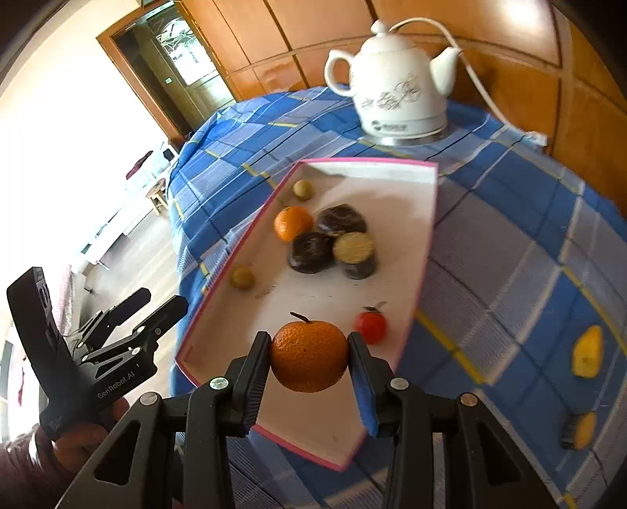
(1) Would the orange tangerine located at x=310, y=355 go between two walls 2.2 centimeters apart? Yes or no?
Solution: No
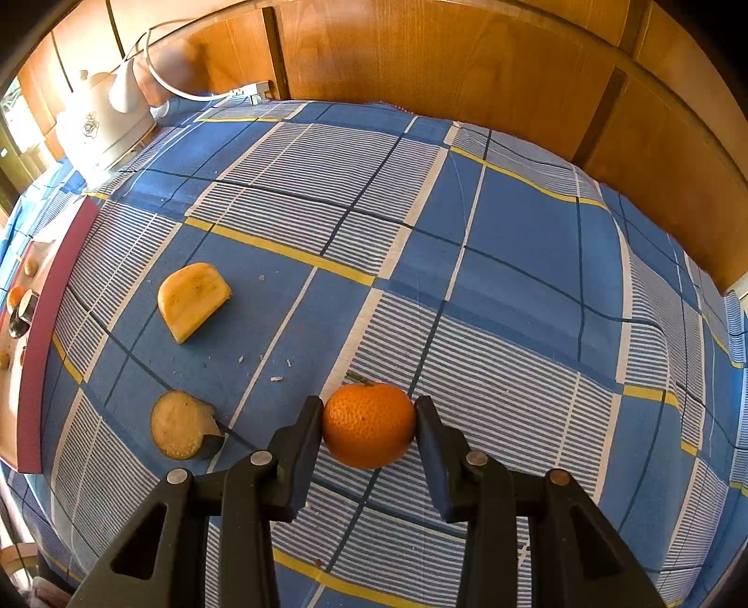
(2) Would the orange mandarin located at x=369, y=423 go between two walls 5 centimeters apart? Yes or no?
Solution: Yes
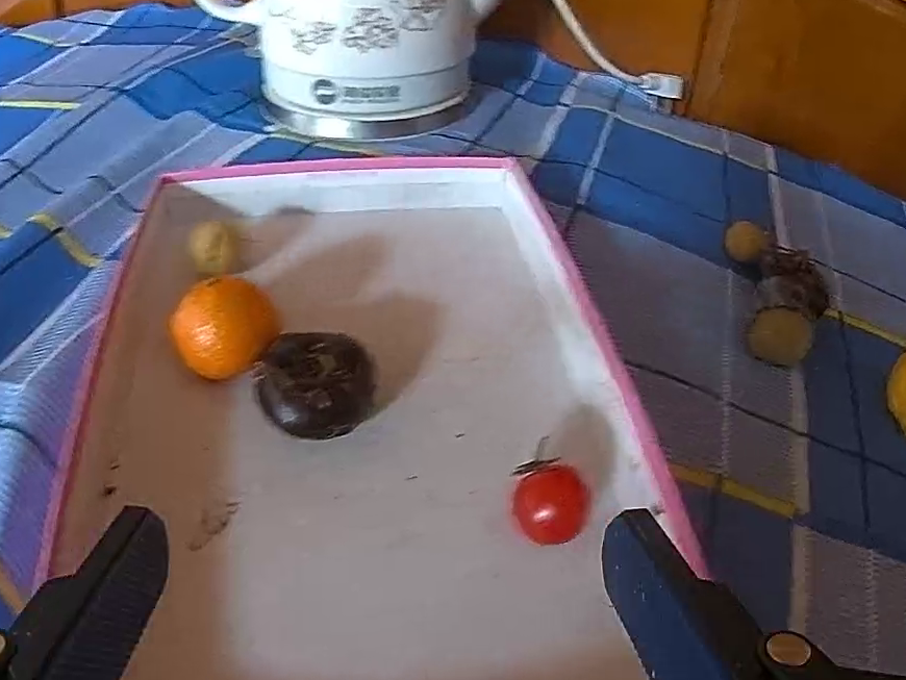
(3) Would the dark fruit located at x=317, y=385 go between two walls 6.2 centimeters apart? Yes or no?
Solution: Yes
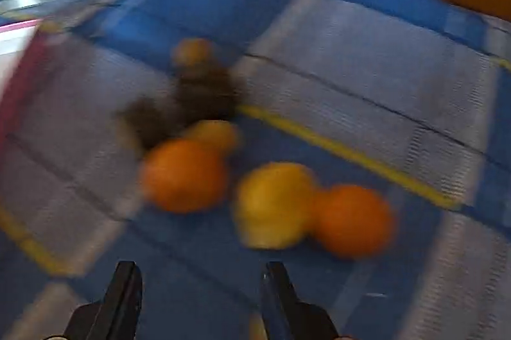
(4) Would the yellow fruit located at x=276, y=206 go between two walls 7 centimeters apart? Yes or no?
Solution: Yes
